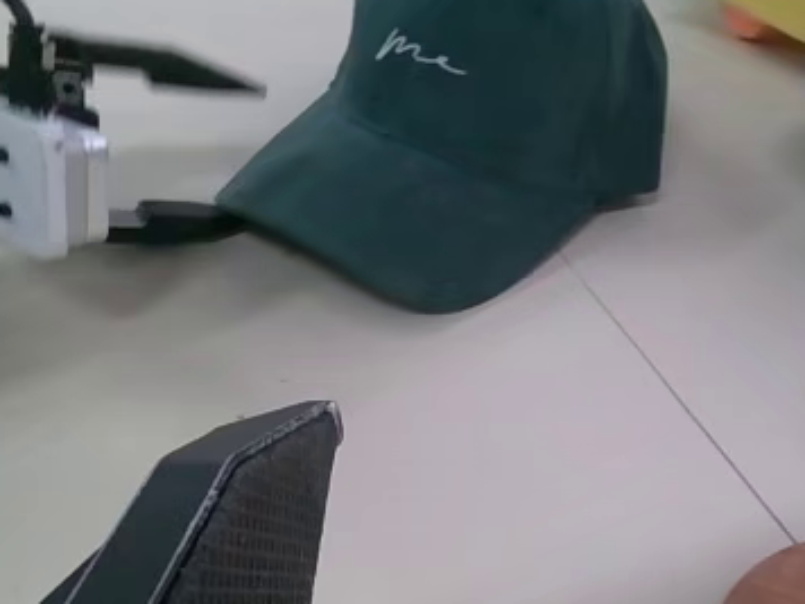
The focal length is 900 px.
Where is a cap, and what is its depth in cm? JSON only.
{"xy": [491, 114], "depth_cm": 42.1}
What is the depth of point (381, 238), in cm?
39.9
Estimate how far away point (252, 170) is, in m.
0.42
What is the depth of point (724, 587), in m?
0.32
